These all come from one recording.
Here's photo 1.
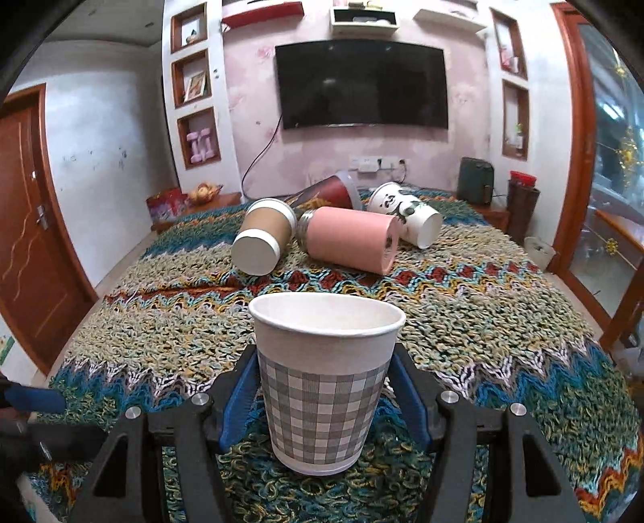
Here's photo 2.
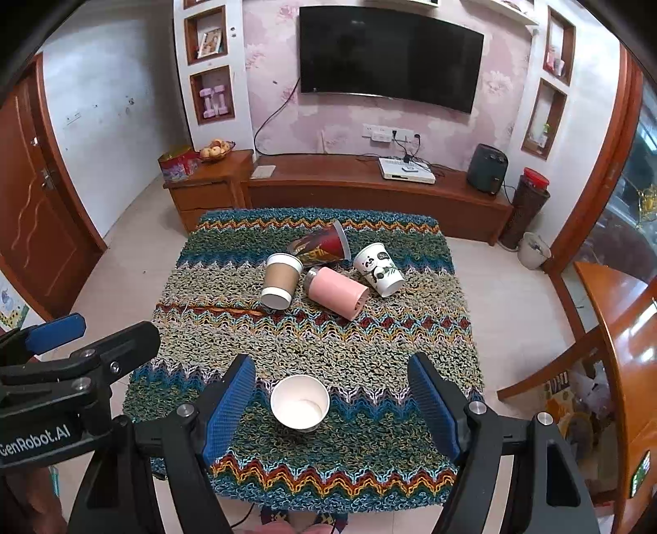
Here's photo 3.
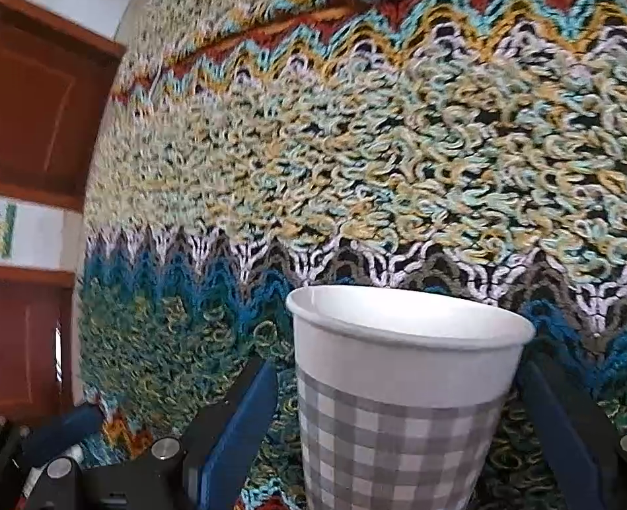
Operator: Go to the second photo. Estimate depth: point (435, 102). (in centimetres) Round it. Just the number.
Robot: 113
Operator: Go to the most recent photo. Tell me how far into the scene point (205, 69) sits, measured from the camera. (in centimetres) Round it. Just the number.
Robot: 25
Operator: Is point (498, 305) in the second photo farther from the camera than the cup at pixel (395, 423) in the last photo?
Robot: Yes
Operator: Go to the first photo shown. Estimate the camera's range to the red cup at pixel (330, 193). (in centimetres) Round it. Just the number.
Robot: 33
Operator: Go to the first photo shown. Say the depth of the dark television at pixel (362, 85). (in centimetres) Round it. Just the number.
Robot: 113
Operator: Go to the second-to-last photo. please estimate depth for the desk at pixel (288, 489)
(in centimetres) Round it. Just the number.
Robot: 28
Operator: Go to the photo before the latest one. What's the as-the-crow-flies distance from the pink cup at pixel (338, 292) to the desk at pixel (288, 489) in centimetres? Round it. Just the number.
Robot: 32
